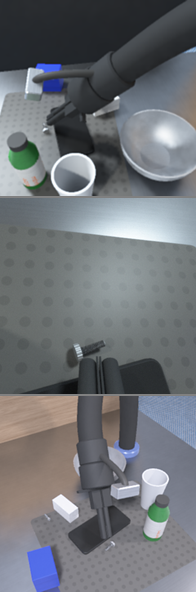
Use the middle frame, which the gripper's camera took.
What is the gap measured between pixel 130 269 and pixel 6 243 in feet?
0.42

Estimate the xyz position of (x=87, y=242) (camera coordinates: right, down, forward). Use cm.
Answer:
(-1.1, -5.7, 19.4)

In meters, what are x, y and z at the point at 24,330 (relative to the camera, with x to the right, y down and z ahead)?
(-0.062, 0.029, 0.147)

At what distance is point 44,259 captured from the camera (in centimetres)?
17.4

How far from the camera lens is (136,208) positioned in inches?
9.11

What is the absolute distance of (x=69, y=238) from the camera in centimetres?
19.0

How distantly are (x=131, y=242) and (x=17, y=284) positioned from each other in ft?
0.43

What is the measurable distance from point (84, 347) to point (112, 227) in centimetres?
14.0

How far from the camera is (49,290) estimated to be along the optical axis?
165 millimetres

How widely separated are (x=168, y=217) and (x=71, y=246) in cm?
13.8

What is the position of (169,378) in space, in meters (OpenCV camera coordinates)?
(0.064, 0.074, 0.166)

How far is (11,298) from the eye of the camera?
0.504 feet

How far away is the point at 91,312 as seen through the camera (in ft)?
0.55

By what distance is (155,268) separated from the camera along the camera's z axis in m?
0.20

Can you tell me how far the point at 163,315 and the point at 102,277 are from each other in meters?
0.07

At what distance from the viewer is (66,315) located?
0.16 metres

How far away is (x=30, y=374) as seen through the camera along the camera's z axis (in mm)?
137
